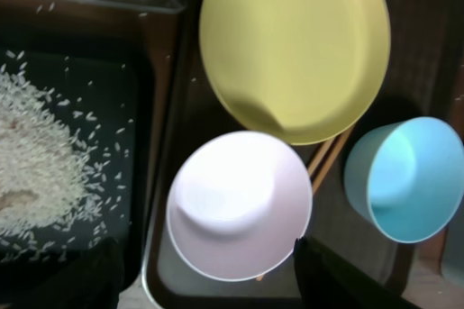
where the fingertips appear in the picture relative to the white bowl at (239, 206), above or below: below
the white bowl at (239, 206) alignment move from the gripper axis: 3.1cm right / 9.7cm down
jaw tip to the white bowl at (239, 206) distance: 18.2cm
